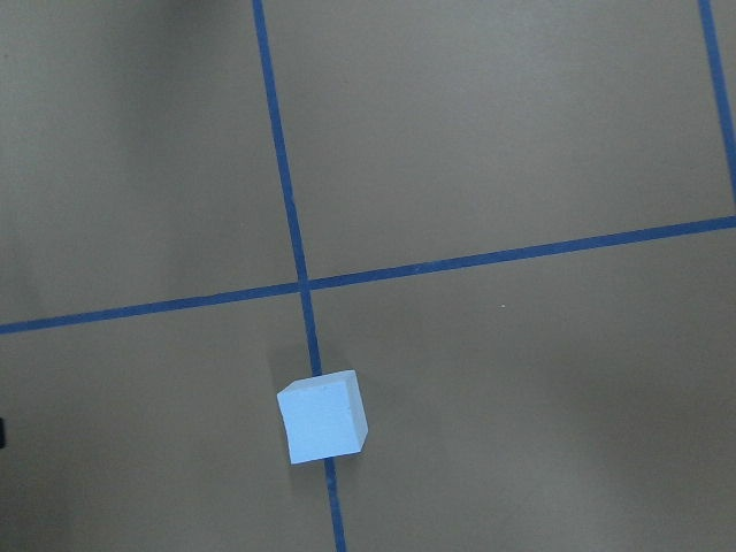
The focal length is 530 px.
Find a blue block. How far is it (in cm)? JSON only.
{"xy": [323, 413], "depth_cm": 43.3}
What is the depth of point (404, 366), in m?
0.495
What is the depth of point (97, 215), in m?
0.539
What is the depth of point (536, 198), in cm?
48.0
